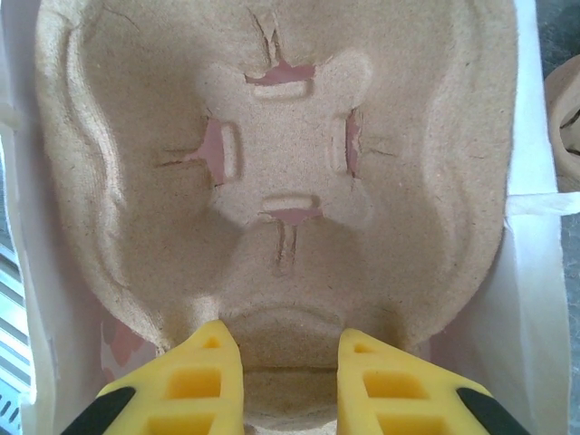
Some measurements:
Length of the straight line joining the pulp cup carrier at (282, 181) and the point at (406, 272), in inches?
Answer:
Approximately 1.9 inches
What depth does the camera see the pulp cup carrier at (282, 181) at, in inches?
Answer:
Approximately 4.5 inches
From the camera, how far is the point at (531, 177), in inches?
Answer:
Approximately 3.5 inches
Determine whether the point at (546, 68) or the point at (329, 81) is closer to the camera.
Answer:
The point at (329, 81)
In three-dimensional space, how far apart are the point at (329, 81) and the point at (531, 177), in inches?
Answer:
Approximately 2.3 inches
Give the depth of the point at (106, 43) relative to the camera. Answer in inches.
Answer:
Approximately 3.3 inches
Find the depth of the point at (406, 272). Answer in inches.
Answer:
Approximately 3.6 inches
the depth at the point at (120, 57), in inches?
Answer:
Approximately 3.5 inches
